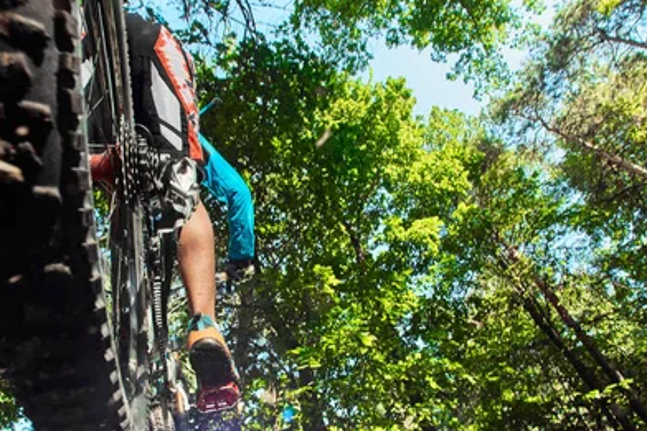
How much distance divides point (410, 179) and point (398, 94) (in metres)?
2.47

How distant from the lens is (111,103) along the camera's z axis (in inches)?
91.6

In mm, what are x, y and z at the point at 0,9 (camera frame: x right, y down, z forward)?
(-673, -426, 956)

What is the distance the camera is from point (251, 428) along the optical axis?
7524 mm

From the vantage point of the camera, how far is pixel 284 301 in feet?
26.8

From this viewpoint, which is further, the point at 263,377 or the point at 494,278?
the point at 494,278

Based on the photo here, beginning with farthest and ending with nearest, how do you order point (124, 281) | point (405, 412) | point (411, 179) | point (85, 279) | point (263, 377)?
1. point (411, 179)
2. point (263, 377)
3. point (405, 412)
4. point (124, 281)
5. point (85, 279)

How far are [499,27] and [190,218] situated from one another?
30.1 feet

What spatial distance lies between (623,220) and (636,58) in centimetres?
411

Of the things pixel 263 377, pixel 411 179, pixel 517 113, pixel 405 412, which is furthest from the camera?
pixel 517 113

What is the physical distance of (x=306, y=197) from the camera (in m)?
9.44

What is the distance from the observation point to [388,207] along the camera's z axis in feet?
36.8

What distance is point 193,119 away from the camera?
3.05 m

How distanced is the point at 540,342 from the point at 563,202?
428cm

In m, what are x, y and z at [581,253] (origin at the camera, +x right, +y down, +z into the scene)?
(7.41, 1.12, 12.21)

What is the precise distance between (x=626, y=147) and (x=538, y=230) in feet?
10.8

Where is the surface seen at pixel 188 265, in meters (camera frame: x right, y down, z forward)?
(-0.81, 0.31, 2.62)

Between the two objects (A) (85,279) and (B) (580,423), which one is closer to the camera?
(A) (85,279)

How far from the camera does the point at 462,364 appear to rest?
820 cm

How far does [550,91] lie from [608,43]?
1.75m

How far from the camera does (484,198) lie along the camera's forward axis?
15.0 m

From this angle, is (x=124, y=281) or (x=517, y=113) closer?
(x=124, y=281)

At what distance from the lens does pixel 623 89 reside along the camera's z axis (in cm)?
1221
